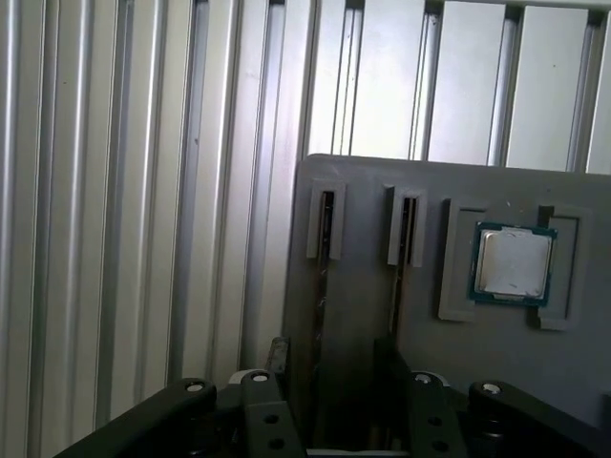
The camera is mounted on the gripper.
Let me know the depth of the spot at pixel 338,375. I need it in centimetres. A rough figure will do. 19 centimetres
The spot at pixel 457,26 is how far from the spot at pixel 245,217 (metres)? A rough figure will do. 0.14 metres
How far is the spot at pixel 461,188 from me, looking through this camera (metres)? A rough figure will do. 0.18 metres
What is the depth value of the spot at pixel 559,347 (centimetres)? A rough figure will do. 18 centimetres
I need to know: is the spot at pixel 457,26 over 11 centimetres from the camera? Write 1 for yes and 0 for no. 1
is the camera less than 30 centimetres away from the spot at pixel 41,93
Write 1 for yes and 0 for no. 1
